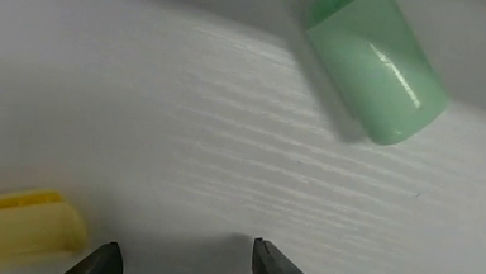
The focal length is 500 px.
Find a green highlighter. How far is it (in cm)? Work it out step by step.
Position in the image: (366, 45)
Endpoints: (335, 83), (415, 38)
Span in pixels = sqrt((415 - 335)**2 + (83 - 38)**2) = 92 px
Actual span ~ 2.5 cm
Distance = focal length * actual span / span in pixels = 500 * 2.5 / 92 = 13.6 cm
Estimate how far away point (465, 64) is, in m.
0.154
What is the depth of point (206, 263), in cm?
15.9
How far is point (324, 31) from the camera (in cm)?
13.4
